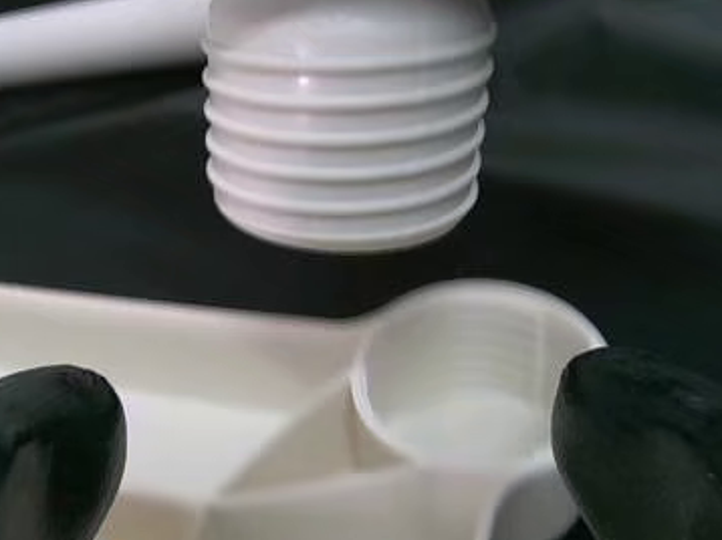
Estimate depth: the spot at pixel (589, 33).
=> Around 33.2 cm.
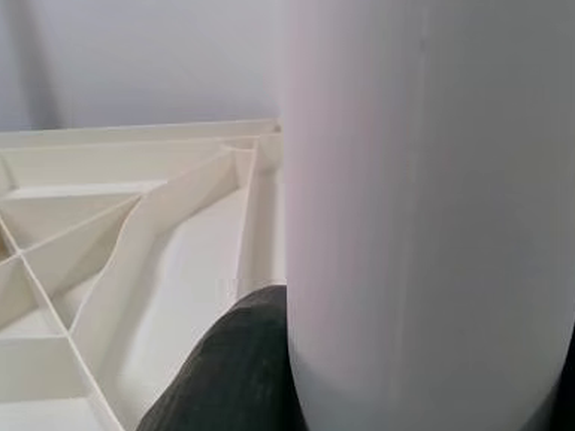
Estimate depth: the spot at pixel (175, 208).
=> Around 41.2 cm.
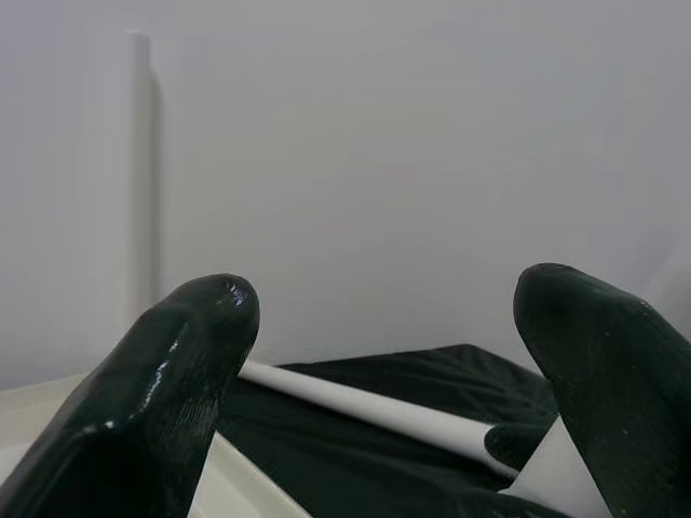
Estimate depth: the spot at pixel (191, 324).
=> Around 7.0 cm.
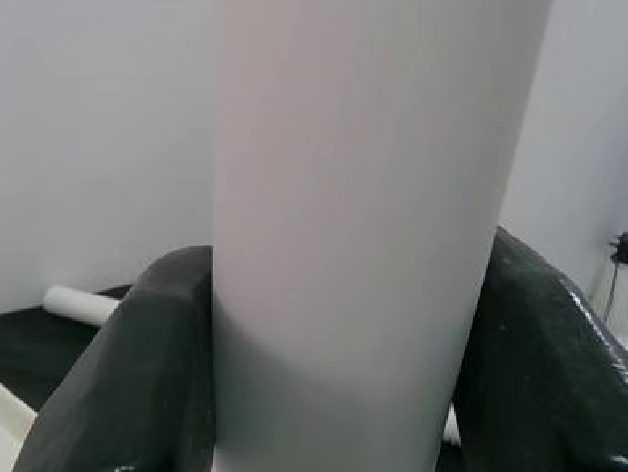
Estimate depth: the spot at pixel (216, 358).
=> Around 7.8 cm.
